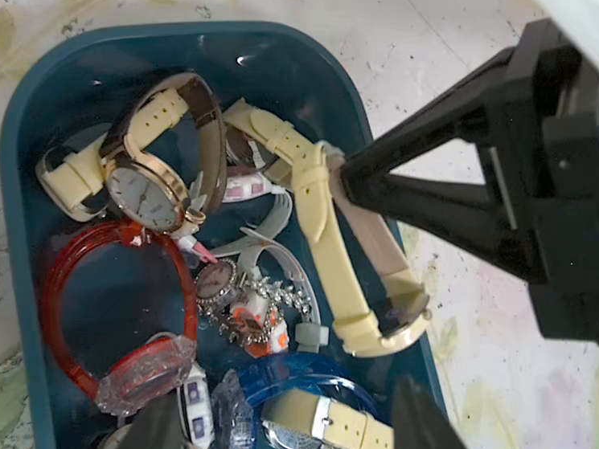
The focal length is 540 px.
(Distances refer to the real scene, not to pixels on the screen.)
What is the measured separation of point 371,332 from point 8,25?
216mm

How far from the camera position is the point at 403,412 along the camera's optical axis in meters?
0.099

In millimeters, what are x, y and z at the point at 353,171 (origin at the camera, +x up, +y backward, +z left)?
(22, -221, -22)

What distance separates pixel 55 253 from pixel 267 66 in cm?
12.9

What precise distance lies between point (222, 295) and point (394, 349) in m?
0.085

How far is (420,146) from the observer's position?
0.629 ft

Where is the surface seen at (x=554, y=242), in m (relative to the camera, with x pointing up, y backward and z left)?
(-0.003, -0.146, -0.067)

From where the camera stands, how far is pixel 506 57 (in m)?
0.181

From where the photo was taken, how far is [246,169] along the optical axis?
28.0 centimetres

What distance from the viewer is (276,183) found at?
11.19 inches

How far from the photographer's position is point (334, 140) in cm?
28.3

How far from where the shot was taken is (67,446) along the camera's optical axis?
0.231m

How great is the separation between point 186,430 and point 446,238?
132 millimetres

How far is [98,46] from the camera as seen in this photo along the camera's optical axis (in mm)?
209

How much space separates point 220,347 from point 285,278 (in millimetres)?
46

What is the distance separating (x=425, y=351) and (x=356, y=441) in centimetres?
5.0

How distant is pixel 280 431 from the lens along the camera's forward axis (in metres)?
0.264

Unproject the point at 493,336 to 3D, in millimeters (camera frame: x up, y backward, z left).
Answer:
(-65, -378, -127)
